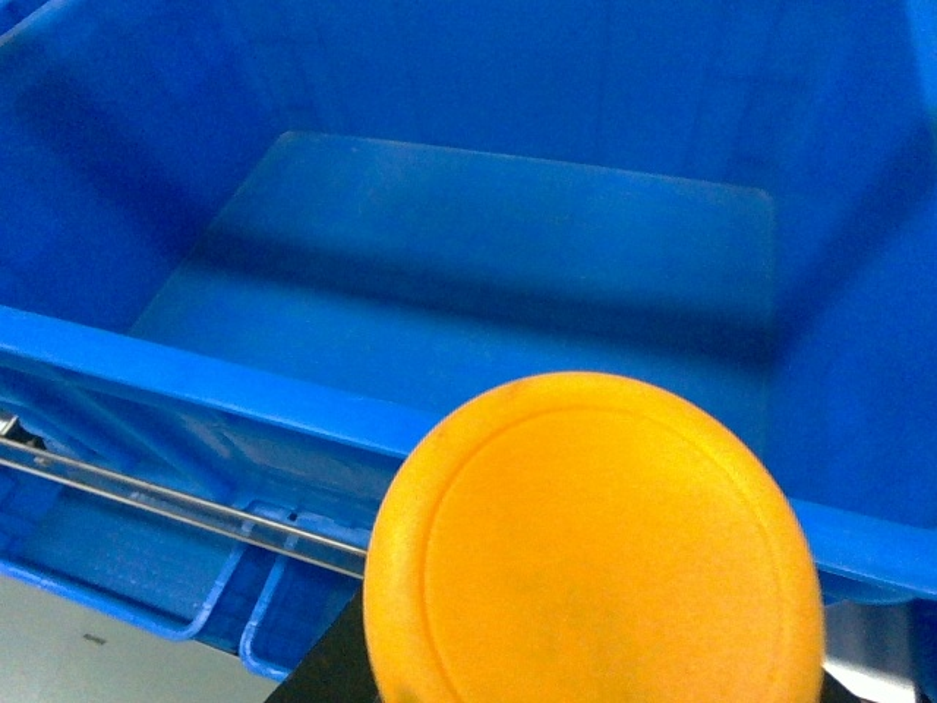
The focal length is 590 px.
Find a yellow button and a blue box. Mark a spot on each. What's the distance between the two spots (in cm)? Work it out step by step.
Yellow button: at (593, 547), depth ~ 6.9 cm
Blue box: at (221, 384), depth ~ 17.2 cm
Gap in the image plane ~ 9.1 cm
Depth gap = 17.2 - 6.9 = 10.3 cm
Straight-line distance = sqrt(gap in the image plane**2 + depth gap**2) = sqrt(9.1**2 + 10.3**2) = 13.7 cm
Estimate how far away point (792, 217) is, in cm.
36.0
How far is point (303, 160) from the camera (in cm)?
48.2
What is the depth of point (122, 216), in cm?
37.3
